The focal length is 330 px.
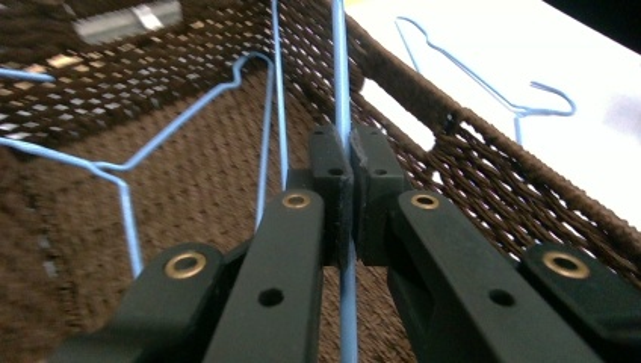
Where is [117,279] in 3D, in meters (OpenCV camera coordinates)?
(-0.140, 0.068, 0.226)

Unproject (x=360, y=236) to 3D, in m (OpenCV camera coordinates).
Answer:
(0.012, 0.015, 0.090)

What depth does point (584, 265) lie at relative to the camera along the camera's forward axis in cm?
6.2

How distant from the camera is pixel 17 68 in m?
0.234

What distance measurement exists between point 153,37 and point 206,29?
49 mm

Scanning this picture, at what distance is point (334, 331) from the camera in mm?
224

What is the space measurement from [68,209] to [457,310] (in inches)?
11.37

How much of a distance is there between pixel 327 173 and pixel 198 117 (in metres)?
0.262

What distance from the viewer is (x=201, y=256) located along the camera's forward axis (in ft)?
0.216

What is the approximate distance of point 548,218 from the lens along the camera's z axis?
192 mm

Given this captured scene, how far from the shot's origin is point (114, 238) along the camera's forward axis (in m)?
0.240

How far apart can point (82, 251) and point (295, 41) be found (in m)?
0.250

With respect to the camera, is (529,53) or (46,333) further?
(529,53)

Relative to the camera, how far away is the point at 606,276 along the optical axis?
0.059m

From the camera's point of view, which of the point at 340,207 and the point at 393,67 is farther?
the point at 393,67

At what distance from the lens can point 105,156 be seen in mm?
277

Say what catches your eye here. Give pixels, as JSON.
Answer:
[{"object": "gripped hanger", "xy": [342, 91]}]

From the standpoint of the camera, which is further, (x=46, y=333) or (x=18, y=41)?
(x=18, y=41)
